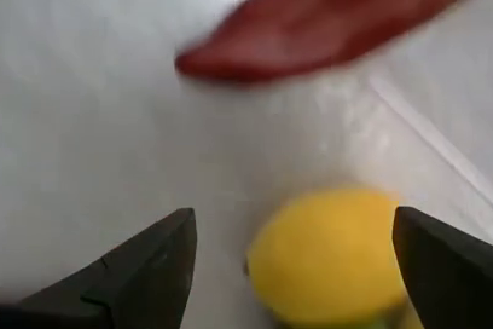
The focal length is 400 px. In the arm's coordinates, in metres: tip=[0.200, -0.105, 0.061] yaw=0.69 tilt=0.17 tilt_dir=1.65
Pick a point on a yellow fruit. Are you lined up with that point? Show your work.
Yellow fruit: pixel (326, 257)
Spot straight below the gripper: (262, 156)
Gap right in the image: about 0.020 m
Gap up in the image: about -0.029 m
Image right, in the arm's axes = (cos(yaw), sin(yaw)) = (cos(0.69), sin(0.69)) = (0.771, 0.637)
Image up, in the arm's axes = (-sin(yaw), cos(yaw)) = (-0.637, 0.771)
Move = gap right * image right + gap up * image up = 0.020 * (0.771, 0.637) + (-0.029) * (-0.637, 0.771) = (0.034, -0.010) m
Target = tip + move = (0.200, -0.105) + (0.034, -0.010) = (0.234, -0.115) m
Length of the move = sqrt(0.034^2 + (-0.010)^2) = 0.035 m
Lined up (within 0.02 m)? 0.035 >= 0.02, so no
